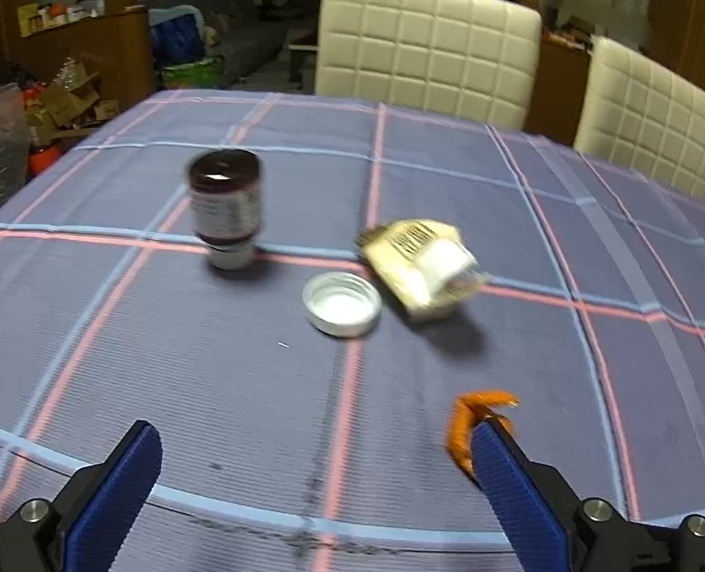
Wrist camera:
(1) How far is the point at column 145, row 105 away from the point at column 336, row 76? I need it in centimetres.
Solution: 34.4
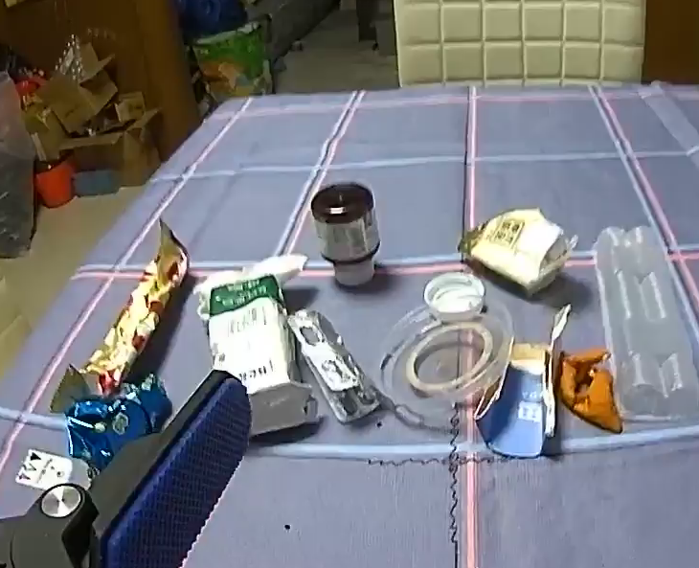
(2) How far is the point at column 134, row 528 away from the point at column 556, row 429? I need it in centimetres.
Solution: 27.3
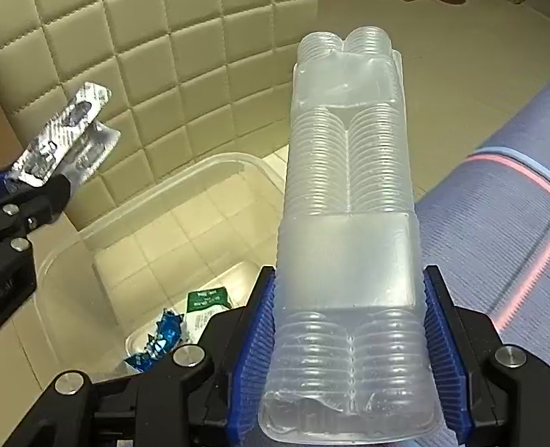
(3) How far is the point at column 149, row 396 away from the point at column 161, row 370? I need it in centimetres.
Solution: 0.7
